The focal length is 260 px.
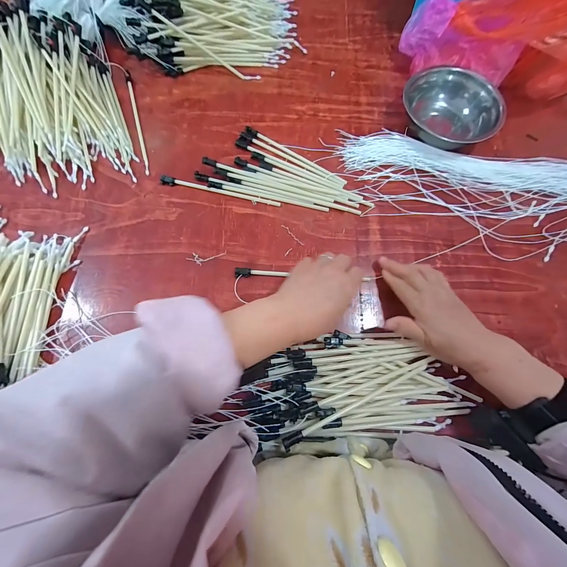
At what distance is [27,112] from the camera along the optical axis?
15.92 inches

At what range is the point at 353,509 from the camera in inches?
7.67

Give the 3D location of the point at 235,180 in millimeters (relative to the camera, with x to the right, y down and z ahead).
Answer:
(-79, -170, 427)

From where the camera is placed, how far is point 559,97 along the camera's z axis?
49.0cm

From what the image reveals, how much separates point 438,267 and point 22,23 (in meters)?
0.754

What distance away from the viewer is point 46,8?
42.9 centimetres

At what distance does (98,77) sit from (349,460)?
709mm

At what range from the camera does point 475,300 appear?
1.260ft

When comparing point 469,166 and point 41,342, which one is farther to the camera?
point 469,166

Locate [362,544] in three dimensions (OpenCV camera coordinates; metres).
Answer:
(0.053, 0.175, 0.174)

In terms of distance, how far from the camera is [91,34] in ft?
1.596

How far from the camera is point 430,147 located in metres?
0.448

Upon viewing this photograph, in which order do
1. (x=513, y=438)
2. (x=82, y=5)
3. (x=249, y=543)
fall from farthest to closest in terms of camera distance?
(x=82, y=5) > (x=513, y=438) > (x=249, y=543)

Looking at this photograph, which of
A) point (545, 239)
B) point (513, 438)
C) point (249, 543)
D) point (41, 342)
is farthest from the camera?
point (545, 239)

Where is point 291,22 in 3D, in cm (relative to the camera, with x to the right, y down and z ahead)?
(1.6, -54.6, 54.1)

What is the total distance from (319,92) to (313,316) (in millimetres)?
467

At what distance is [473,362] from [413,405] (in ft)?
0.297

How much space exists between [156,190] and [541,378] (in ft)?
1.845

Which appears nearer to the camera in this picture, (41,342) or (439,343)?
(439,343)

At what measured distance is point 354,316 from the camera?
375 millimetres

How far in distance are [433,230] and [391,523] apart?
1.258 ft

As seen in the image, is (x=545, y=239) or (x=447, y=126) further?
(x=447, y=126)

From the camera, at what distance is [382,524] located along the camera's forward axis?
0.617 feet
